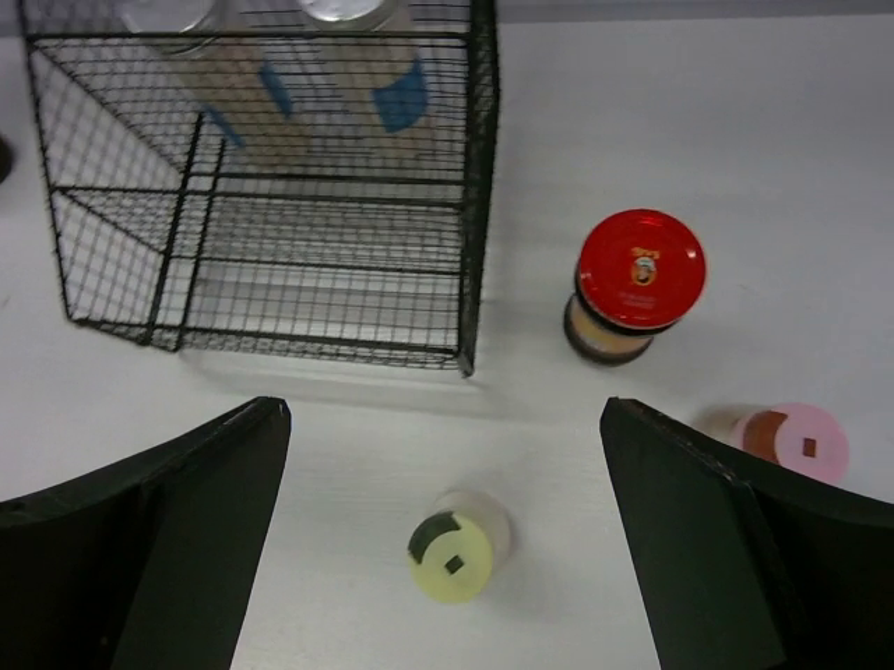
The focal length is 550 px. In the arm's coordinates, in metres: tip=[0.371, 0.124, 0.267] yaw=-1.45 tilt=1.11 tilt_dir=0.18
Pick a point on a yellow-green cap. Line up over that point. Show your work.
Yellow-green cap: at (449, 550)
Where the gripper would land: (494, 449)
Error right in the image ≈ -0.020 m
Error up in the image ≈ -0.057 m
Image right, in the arm's axes = (cos(yaw), sin(yaw)) = (cos(-1.45), sin(-1.45)) = (0.121, -0.993)
Image up, in the arm's axes = (-sin(yaw), cos(yaw)) = (0.993, 0.121)
Move = error right × image right + error up × image up = -0.020 × (0.121, -0.993) + (-0.057) × (0.993, 0.121) = (-0.059, 0.013) m
Target = tip + move = (0.371, 0.124) + (-0.059, 0.013) = (0.312, 0.137) m
Length of the move = √((-0.059)² + 0.013²) = 0.060 m
Already lined up (within 0.02 m)? 0.060 ≥ 0.02, so no
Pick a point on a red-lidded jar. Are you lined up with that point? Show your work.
Red-lidded jar: at (640, 272)
Where the gripper would land: (494, 449)
Error right in the image ≈ 0.086 m
Error up in the image ≈ 0.084 m
Image right, in the arm's axes = (cos(yaw), sin(yaw)) = (cos(-1.45), sin(-1.45)) = (0.121, -0.993)
Image up, in the arm's axes = (-sin(yaw), cos(yaw)) = (0.993, 0.121)
Move = error right × image right + error up × image up = 0.086 × (0.121, -0.993) + 0.084 × (0.993, 0.121) = (0.094, -0.075) m
Target = tip + move = (0.371, 0.124) + (0.094, -0.075) = (0.465, 0.049) m
Length of the move = √(0.094² + (-0.075)²) = 0.120 m
Lined up (within 0.02 m)? 0.120 ≥ 0.02, so no
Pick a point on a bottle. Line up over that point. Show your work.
Bottle: at (240, 91)
Where the gripper would land: (494, 449)
Error right in the image ≈ -0.149 m
Error up in the image ≈ 0.222 m
Image right, in the arm's axes = (cos(yaw), sin(yaw)) = (cos(-1.45), sin(-1.45)) = (0.121, -0.993)
Image up, in the arm's axes = (-sin(yaw), cos(yaw)) = (0.993, 0.121)
Move = error right × image right + error up × image up = -0.149 × (0.121, -0.993) + 0.222 × (0.993, 0.121) = (0.202, 0.175) m
Target = tip + move = (0.371, 0.124) + (0.202, 0.175) = (0.573, 0.299) m
Length of the move = √(0.202² + 0.175²) = 0.267 m
Already lined up (within 0.02 m)? 0.267 ≥ 0.02, so no
